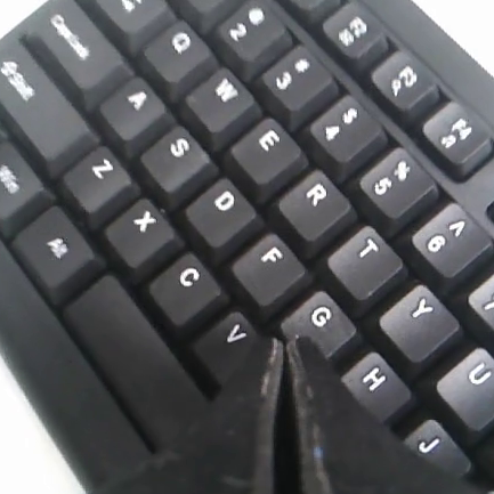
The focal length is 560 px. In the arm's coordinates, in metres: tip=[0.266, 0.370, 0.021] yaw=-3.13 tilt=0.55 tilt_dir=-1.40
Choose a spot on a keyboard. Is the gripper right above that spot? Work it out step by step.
Keyboard: at (159, 185)
Where the gripper would land: (286, 405)
Gap right in the image ≈ -0.033 m
Gap up in the image ≈ 0.054 m
Image right, in the arm's axes = (cos(yaw), sin(yaw)) = (cos(-3.13), sin(-3.13)) = (-1.000, -0.012)
Image up, in the arm's axes = (-sin(yaw), cos(yaw)) = (0.012, -1.000)
Move = gap right × image right + gap up × image up = -0.033 × (-1.000, -0.012) + 0.054 × (0.012, -1.000) = (0.034, -0.054) m
Target = tip + move = (0.266, 0.370) + (0.034, -0.054) = (0.300, 0.316) m
Distance to move = √(0.034² + (-0.054)²) = 0.064 m
Lined up (within 0.02 m)? 0.064 ≥ 0.02, so no
